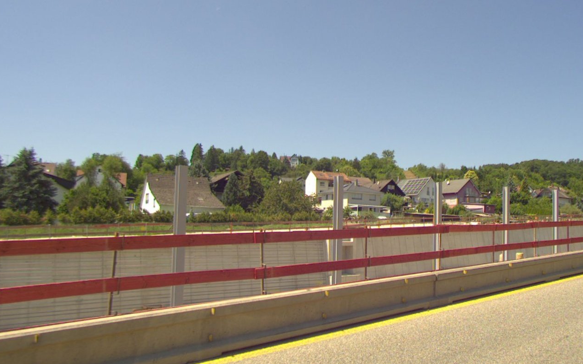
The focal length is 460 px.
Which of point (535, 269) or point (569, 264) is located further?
point (569, 264)

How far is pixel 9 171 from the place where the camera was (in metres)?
65.1

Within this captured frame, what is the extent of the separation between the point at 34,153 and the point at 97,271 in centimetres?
4338

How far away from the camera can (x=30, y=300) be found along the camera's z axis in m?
27.8

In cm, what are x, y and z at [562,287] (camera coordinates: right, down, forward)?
(509, 191, 807)

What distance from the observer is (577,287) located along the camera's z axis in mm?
8047

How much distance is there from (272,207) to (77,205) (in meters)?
27.7

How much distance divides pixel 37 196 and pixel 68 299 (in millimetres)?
41799

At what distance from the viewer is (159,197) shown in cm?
6767

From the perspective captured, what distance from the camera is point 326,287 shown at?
39.6 metres

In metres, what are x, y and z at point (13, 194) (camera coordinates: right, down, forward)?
(-35.79, 1.70, 63.12)

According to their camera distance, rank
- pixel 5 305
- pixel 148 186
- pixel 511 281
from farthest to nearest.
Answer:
pixel 148 186, pixel 5 305, pixel 511 281

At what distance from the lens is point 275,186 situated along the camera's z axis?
75505 mm

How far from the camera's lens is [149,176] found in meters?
72.9

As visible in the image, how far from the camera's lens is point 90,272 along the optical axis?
98.1ft

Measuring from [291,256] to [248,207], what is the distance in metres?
40.2

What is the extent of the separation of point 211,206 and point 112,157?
57.2ft

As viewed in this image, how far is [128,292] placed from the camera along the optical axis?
3074 cm

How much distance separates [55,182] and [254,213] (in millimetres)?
33808

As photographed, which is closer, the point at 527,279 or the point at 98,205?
the point at 527,279

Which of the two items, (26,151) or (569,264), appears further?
(26,151)

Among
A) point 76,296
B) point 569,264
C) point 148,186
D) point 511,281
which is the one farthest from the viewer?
point 148,186

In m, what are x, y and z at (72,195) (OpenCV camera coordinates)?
(-32.21, 2.09, 71.15)
